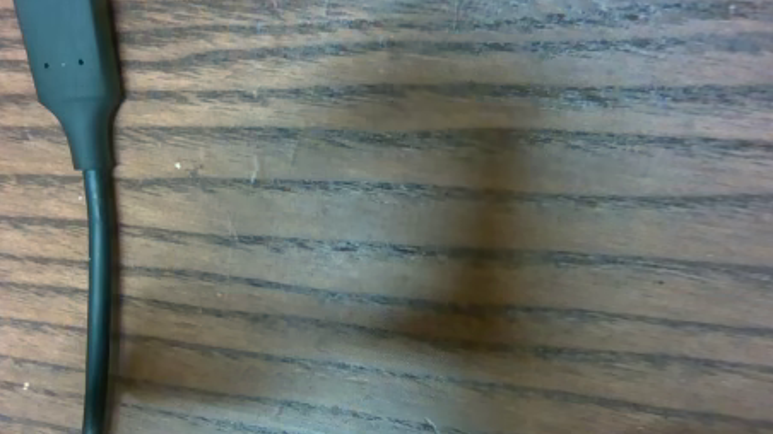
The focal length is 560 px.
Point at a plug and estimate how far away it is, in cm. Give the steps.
Pixel: (62, 40)
Edge pixels: (32, 72), (115, 56)
Apparent size = sqrt((115 - 32)^2 + (72 - 56)^2) = 85 px
Actual size: about 1.4 cm
Distance from the camera = focal length * actual size / apparent size = 560 * 1.4 / 85 = 9.2 cm
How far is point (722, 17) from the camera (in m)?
0.08
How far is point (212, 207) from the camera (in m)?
0.10
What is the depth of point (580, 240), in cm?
9.0
